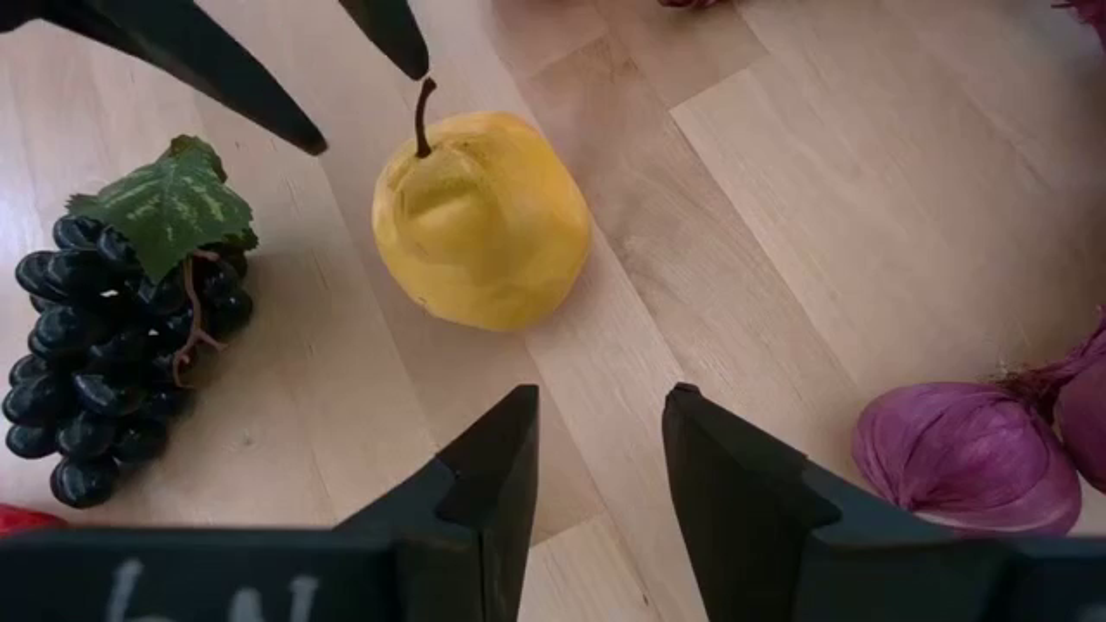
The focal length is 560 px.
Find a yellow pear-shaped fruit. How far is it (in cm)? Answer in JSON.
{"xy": [481, 216], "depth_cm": 16.8}
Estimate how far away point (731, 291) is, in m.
0.204
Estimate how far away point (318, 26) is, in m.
0.273
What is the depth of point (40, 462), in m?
0.237
